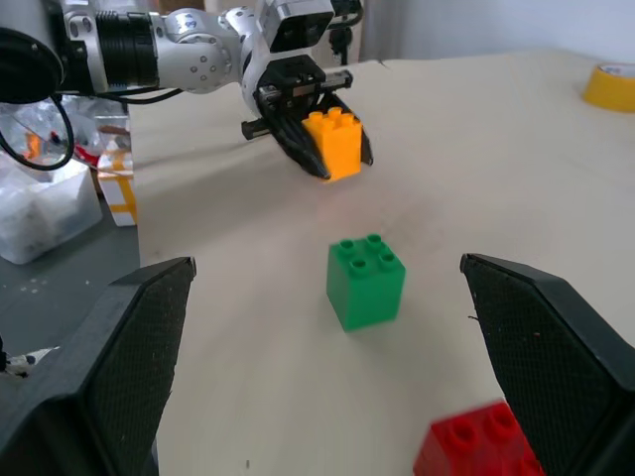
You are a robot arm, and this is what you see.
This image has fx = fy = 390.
Give the depth of the green cube near column 366, row 281 relative to the camera. Roughly is fine. Say it as you would aloud. One hundred ninety millimetres.
What's the distance from my viewpoint to the red cube near column 476, row 447? Roughly is fine. Say it as you would aloud. One hundred twenty-five millimetres.
What is the depth value of the spot at column 350, row 198? Roughly is fine. Say it as you would aloud. Three hundred five millimetres.
Given 690 millimetres, is the spot at column 615, row 74 nearer the camera than that? Yes.
Estimate the distance between the camera and the spot at column 342, row 104. Roughly is fine. Say it as you would aloud. Three hundred thirty-eight millimetres.
Tell me which of the spot at column 222, row 399 and the spot at column 43, row 84 sits nearer to the lens. The spot at column 222, row 399.
Give me the range from the camera to the spot at column 219, row 242. Roughly is fine. Say it as you would aloud. Two hundred sixty-eight millimetres.
